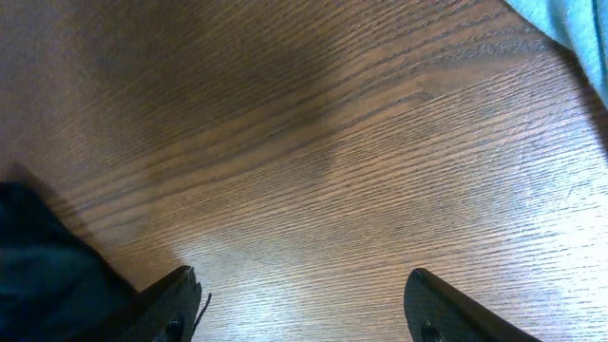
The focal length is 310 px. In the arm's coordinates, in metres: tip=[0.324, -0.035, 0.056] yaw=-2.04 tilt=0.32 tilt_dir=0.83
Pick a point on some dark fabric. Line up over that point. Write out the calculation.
Dark fabric: pixel (64, 290)
Going straight down, the gripper lands at: (342, 197)
Error right in the picture ≈ -0.196 m
Error up in the picture ≈ -0.095 m
Picture right, in the arm's axes = (cos(yaw), sin(yaw)) = (cos(-2.04), sin(-2.04)) = (-0.452, -0.892)
Picture up, in the arm's axes = (-sin(yaw), cos(yaw)) = (0.892, -0.452)
Move = error right × picture right + error up × picture up = -0.196 × (-0.452, -0.892) + (-0.095) × (0.892, -0.452) = (0.004, 0.218) m
Target = tip + move = (0.324, -0.035) + (0.004, 0.218) = (0.328, 0.183) m
Distance to move = √(0.004² + 0.218²) = 0.218 m
Lined up before the move (within 0.02 m)? 0.218 ≥ 0.02, so no
